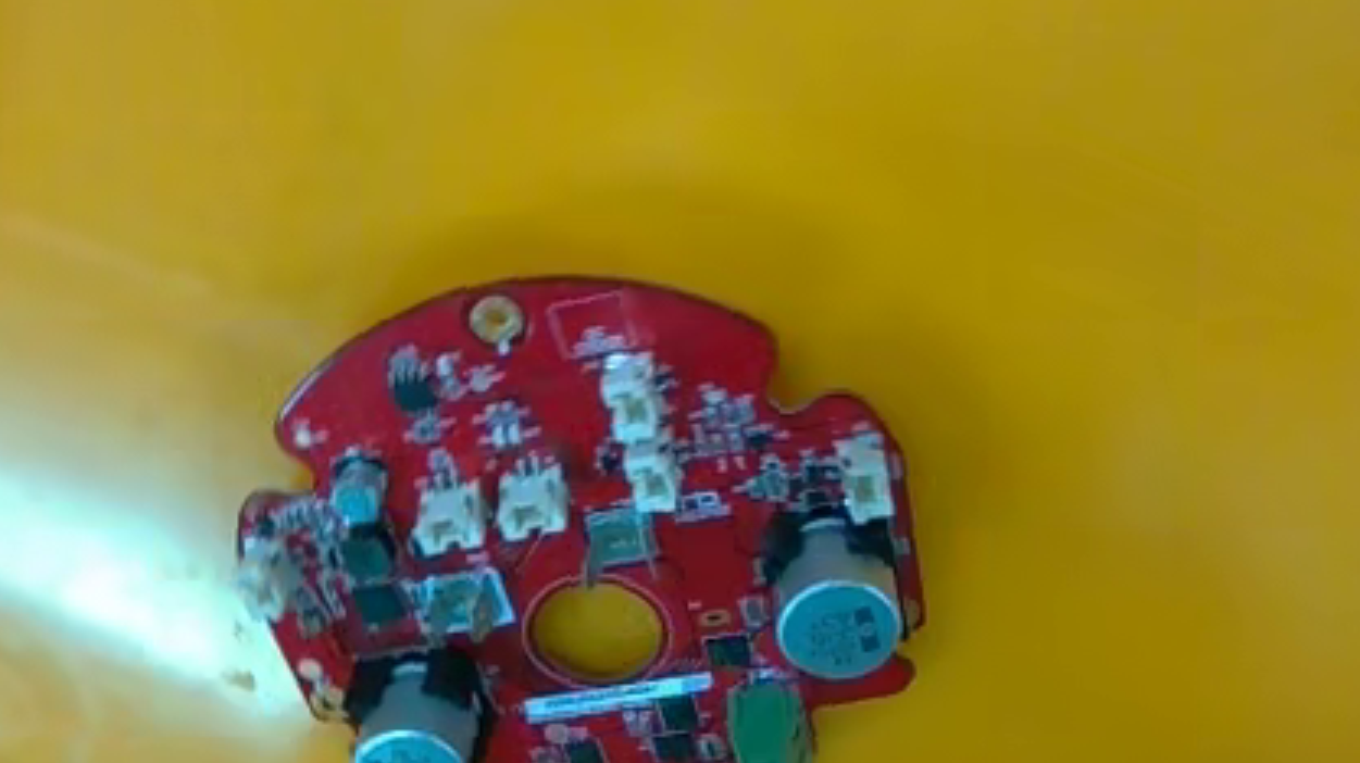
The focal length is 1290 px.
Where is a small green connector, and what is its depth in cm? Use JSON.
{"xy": [774, 741], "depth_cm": 18.1}
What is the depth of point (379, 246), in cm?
16.8
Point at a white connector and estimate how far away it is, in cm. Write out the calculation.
Position in the image: (865, 480)
Endpoints: (858, 434), (872, 518)
Span in pixels = √((872 − 858)² + (518 − 434)²) = 85 px
Physical span ≈ 1.1 cm
Distance from the camera = focal length × physical span ÷ span in pixels = 1290 × 1.1 ÷ 85 = 16.7 cm
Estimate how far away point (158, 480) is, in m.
0.18
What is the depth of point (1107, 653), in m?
0.19
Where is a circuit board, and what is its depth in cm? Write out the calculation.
Position in the image: (448, 474)
Endpoints: (244, 573), (910, 522)
Span in pixels = √((910 − 244)² + (573 − 522)²) = 668 px
Physical span ≈ 9.1 cm
Distance from the camera = focal length × physical span ÷ span in pixels = 1290 × 9.1 ÷ 668 = 17.6 cm
